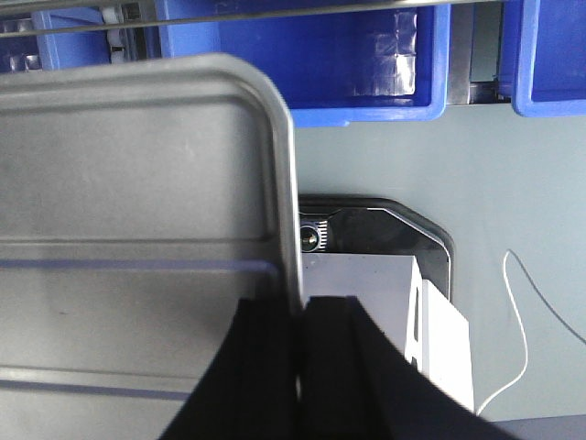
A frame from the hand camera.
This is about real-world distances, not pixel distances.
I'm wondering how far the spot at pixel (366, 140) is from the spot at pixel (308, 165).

The direct distance between the spot at pixel (308, 165) and the spot at pixel (366, 140) works out to 18.2 cm.

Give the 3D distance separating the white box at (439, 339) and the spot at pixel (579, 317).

The white box at (439, 339) and the spot at pixel (579, 317) sit about 32.2 cm from each other.

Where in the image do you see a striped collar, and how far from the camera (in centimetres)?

I'd need a view that shows the striped collar, and this one doesn't.

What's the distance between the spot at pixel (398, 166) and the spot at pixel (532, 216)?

Taking depth into account, the spot at pixel (398, 166) and the spot at pixel (532, 216) are 28.7 cm apart.

